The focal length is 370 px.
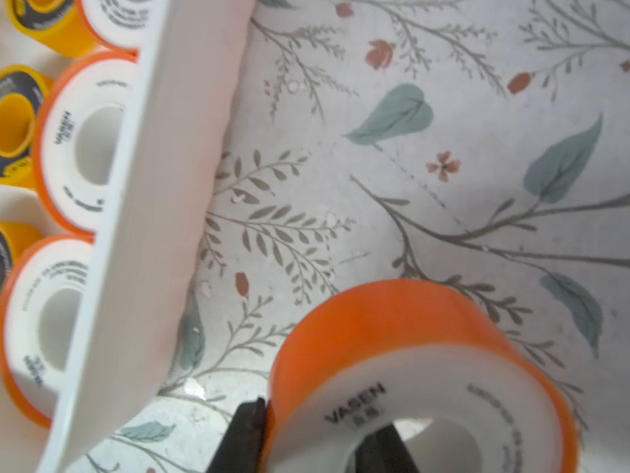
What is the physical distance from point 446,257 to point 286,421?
3.52 inches

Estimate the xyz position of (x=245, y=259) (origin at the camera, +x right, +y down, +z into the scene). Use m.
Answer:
(-0.030, 0.009, 0.162)

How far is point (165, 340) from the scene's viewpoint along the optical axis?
0.487 ft

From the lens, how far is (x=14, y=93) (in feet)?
0.574

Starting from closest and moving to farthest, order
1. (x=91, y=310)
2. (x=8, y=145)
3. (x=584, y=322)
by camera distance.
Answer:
(x=91, y=310)
(x=584, y=322)
(x=8, y=145)

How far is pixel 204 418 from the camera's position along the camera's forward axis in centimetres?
16.5

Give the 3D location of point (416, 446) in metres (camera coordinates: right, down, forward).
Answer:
(0.025, 0.047, 0.094)

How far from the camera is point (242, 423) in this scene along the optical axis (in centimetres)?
8.6

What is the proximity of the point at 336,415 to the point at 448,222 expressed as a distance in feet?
0.289

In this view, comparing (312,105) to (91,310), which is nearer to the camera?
(91,310)

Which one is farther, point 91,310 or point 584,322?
point 584,322

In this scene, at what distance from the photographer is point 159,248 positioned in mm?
125

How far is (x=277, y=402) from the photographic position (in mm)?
82

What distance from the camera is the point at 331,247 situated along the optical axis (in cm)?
15.2

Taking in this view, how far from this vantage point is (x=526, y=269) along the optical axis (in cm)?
13.3

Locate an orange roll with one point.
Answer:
[416,349]

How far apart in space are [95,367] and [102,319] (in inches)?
0.53

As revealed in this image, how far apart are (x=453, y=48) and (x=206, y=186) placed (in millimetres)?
109
